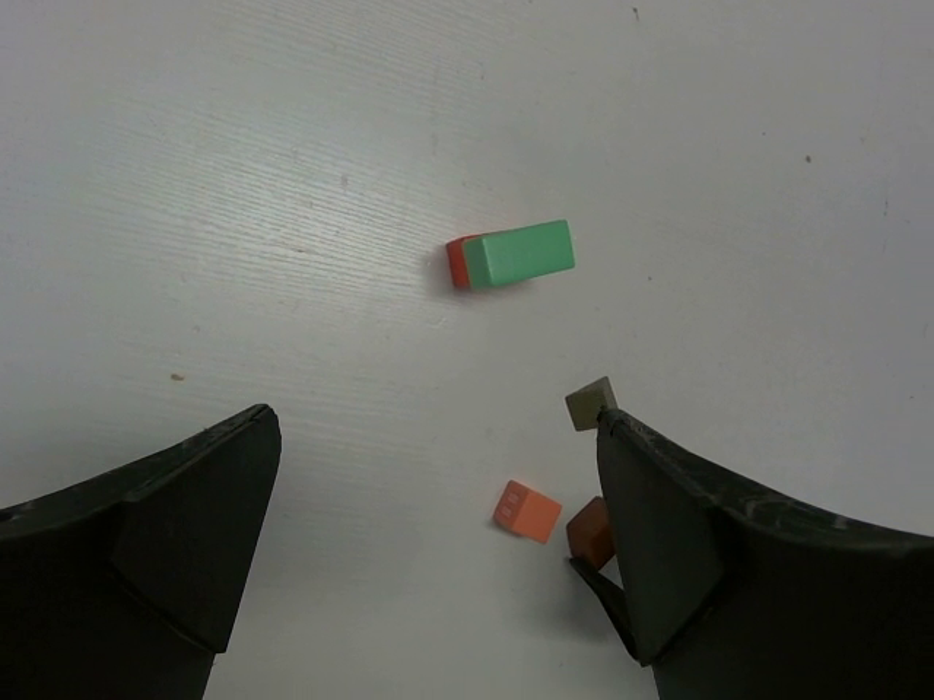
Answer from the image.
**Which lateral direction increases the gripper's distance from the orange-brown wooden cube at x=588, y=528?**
left

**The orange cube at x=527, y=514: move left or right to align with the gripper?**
left

